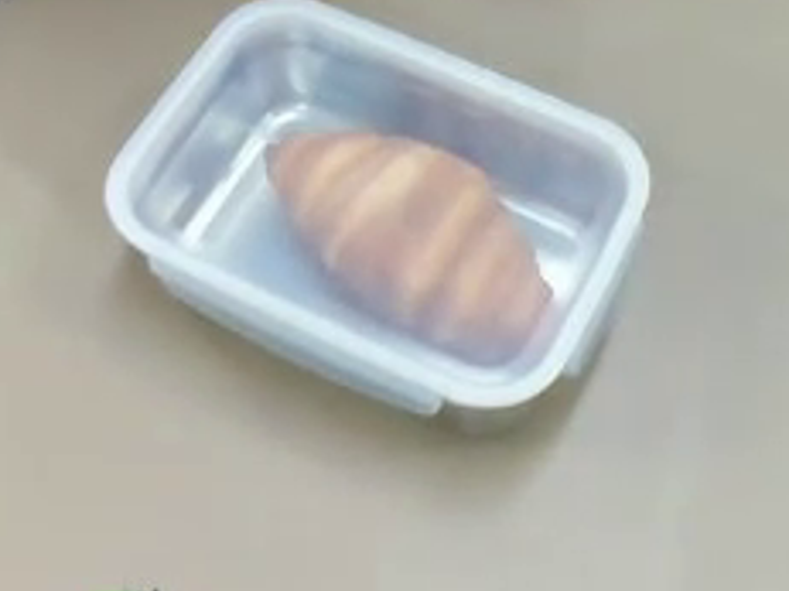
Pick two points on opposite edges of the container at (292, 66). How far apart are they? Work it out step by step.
Physical size ≈ 19.8 cm
Edge pixels: (147, 115), (608, 307)
Apparent size = √((608 − 147)² + (307 − 115)²) = 499 px
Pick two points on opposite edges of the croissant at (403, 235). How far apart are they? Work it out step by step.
Physical size ≈ 7.1 cm
Edge pixels: (368, 307), (446, 151)
Apparent size = √((446 − 368)² + (307 − 151)²) = 174 px
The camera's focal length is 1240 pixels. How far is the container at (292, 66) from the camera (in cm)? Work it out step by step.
Depth = focal length × physical size ÷ apparent size = 1240 × 19.8 ÷ 499 = 49.2 cm
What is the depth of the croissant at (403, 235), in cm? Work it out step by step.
Depth = focal length × physical size ÷ apparent size = 1240 × 7.1 ÷ 174 = 50.6 cm
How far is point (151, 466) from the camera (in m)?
0.467
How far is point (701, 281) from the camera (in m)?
0.519
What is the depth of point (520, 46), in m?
0.579
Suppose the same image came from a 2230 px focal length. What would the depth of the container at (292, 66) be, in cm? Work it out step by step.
Depth = focal length × physical size ÷ apparent size = 2230 × 19.8 ÷ 499 = 88.5 cm
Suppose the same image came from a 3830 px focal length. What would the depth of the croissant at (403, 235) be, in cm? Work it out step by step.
Depth = focal length × physical size ÷ apparent size = 3830 × 7.1 ÷ 174 = 156.3 cm
